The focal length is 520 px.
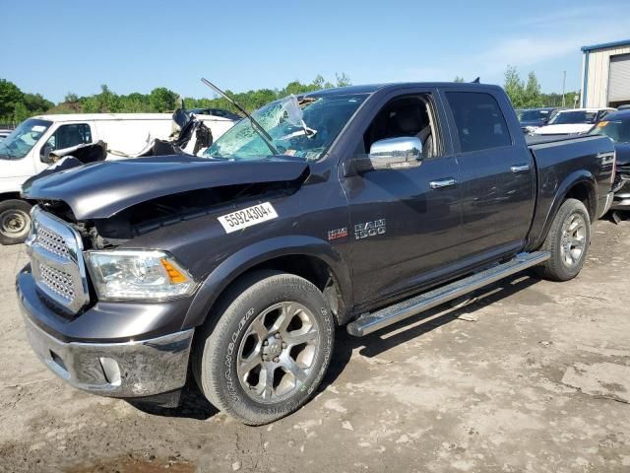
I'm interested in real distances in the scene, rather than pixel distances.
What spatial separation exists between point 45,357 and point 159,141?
1.76 m

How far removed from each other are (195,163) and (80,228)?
0.69 metres

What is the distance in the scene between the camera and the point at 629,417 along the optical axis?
9.75ft

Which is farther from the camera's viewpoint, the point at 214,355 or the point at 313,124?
the point at 313,124

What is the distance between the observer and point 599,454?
8.73 feet

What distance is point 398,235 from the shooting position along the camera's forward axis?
351cm

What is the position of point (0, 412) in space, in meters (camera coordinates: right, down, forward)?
(-2.01, 1.12, 3.31)

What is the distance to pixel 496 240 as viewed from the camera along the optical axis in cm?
443

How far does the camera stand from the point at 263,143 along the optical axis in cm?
371

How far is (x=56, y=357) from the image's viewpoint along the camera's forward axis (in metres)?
2.68

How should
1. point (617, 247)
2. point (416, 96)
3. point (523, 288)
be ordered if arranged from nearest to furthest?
point (416, 96)
point (523, 288)
point (617, 247)

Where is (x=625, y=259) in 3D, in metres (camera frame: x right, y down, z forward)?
(3.76, 0.28, 6.26)

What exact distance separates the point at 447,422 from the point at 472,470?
44 cm

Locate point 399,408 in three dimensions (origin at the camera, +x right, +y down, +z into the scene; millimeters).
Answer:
(517, 1056, 3176)

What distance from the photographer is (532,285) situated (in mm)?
5402

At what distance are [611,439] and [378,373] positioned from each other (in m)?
1.43

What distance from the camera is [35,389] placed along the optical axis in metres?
3.58

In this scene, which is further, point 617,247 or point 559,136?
point 617,247

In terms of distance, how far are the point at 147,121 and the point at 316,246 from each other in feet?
26.1

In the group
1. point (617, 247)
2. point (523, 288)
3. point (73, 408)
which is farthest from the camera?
point (617, 247)

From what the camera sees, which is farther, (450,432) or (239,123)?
(239,123)

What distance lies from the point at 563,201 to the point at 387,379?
297 cm

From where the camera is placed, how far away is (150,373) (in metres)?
2.55
